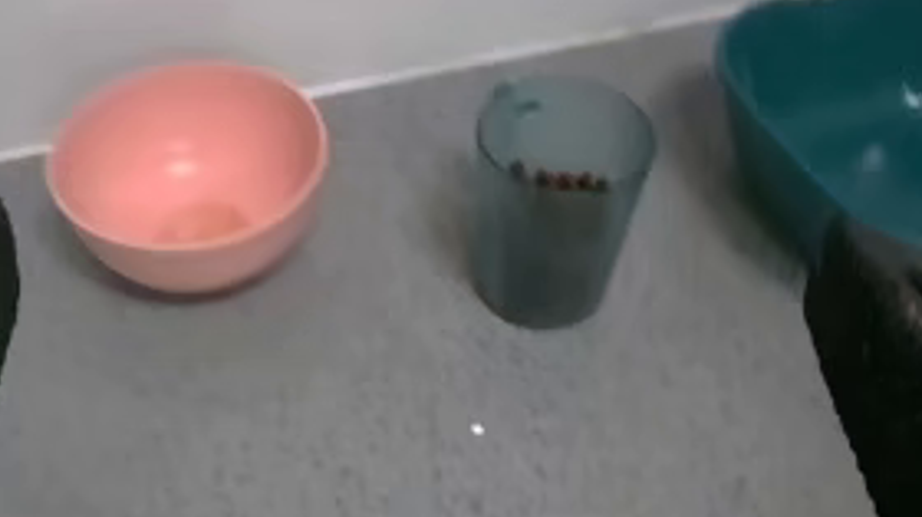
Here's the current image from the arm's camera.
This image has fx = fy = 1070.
To fit around the cup seen at x=561, y=195, the fingers should spread 7.5 cm.
Based on the photo, the length of the cup seen at x=561, y=195 is estimated at 12.8 cm.
Between the bowl seen at x=189, y=169 and the cup seen at x=561, y=195, the nearer to the camera turns out to be the cup.
